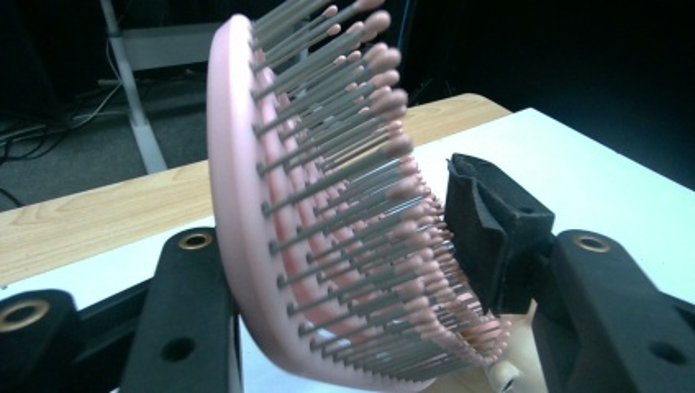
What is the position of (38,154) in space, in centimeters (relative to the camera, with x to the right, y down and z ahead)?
(-117.0, -16.0, 133.5)

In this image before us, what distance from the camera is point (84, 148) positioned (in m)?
1.390

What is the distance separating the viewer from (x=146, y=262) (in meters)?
0.247

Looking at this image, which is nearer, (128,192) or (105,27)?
(128,192)

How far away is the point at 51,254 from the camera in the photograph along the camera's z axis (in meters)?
0.253

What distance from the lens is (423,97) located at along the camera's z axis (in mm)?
1485

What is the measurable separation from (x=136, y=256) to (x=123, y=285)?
0.025m

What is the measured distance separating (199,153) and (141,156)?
0.704 ft

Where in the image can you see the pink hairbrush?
(328, 213)

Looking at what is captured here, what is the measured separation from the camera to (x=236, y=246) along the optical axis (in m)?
0.067

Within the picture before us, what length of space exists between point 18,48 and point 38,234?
50.38 inches

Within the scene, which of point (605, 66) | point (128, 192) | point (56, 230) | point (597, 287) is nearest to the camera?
point (597, 287)

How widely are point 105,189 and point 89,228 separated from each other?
5.4cm

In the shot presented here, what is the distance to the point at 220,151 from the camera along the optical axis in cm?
6.8

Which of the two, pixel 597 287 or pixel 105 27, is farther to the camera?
pixel 105 27

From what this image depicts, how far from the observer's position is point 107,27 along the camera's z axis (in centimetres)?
119.9

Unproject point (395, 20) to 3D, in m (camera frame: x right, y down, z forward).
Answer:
(0.294, -1.081, 2.168)

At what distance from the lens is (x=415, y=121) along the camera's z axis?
0.483 meters
